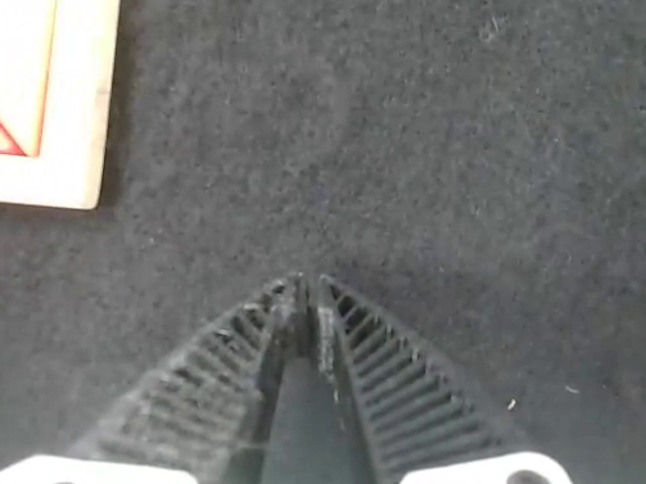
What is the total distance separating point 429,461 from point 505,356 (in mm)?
58

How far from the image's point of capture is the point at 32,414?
0.439ft

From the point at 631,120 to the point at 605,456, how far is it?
78 mm

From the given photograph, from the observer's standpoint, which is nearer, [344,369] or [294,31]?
[344,369]

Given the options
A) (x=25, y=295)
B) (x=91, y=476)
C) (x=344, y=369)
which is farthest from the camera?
(x=25, y=295)

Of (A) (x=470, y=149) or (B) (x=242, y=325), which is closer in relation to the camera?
(B) (x=242, y=325)

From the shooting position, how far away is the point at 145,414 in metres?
0.089

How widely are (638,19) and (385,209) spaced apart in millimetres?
76

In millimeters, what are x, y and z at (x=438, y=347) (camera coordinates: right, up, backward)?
(27, -24, -134)

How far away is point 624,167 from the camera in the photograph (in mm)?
135

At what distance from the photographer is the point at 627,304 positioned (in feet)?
0.441

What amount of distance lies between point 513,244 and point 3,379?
0.118 metres

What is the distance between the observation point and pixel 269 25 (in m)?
0.134

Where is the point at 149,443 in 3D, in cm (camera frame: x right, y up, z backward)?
(-2.4, -2.8, -8.3)

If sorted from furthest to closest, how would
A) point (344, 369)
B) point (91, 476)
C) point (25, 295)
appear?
point (25, 295) > point (344, 369) > point (91, 476)

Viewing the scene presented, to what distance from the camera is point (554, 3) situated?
0.443 ft

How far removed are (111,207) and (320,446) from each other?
72mm

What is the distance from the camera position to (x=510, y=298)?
134 millimetres

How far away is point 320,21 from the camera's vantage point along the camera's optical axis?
0.134 metres

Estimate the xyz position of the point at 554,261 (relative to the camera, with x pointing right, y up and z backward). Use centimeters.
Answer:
(5.4, -0.4, -13.4)

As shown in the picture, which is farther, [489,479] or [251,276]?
[251,276]

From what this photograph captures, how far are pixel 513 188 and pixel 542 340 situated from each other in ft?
0.118

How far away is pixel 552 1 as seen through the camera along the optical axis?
13.5 centimetres
